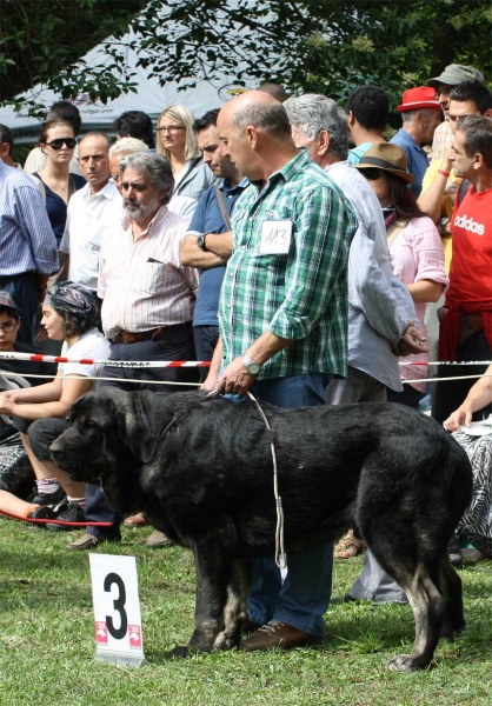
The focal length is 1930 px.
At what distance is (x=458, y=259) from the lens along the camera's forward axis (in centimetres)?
1204

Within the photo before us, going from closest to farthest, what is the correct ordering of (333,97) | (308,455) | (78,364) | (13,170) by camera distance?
1. (308,455)
2. (78,364)
3. (13,170)
4. (333,97)

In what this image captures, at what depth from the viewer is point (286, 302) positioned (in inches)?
308

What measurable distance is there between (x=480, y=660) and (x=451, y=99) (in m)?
6.39

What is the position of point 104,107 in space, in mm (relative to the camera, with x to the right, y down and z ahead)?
(-1729, -2991, 23571)

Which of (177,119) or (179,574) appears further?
(177,119)

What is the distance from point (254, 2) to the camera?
22.6 m

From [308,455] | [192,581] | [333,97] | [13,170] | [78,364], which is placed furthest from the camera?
[333,97]

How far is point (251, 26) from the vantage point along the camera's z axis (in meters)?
22.3

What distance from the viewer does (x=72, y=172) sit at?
1780cm

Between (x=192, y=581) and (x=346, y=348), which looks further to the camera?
(x=192, y=581)

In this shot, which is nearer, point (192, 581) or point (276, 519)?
point (276, 519)

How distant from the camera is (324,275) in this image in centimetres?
788

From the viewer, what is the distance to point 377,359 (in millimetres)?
9623

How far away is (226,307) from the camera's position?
8.32 m

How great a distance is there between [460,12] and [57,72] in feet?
18.1

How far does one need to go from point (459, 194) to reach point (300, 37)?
10.0 metres

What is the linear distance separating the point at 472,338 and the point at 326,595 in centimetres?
394

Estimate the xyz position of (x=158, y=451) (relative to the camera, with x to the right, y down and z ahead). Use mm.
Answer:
(-359, 403, 7923)

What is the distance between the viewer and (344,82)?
21.4 m

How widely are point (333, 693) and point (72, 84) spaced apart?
14554mm

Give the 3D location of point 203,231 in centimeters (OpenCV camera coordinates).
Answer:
(-27, -76, 1204)

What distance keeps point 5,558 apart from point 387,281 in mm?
3520
